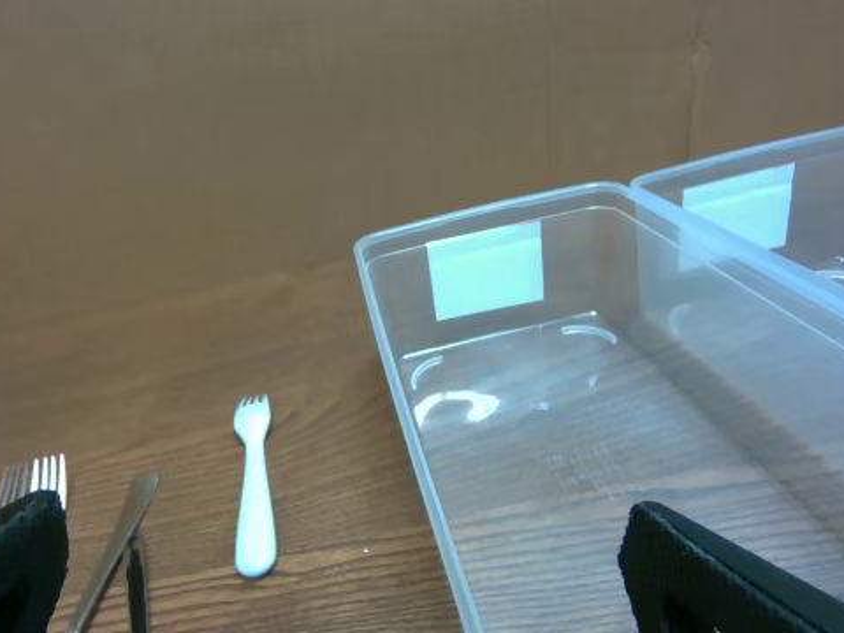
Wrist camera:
Looking at the gripper, is the white fork @ 254,414 off to its left or its right?
left
How far ahead along the tool axis is the white fork @ 254,414 from the TCP in centimeters? No need to be exact.
26
How far off is the metal fork @ 27,477 from the hand's fingertips in centimeters? No need to be exact.
38
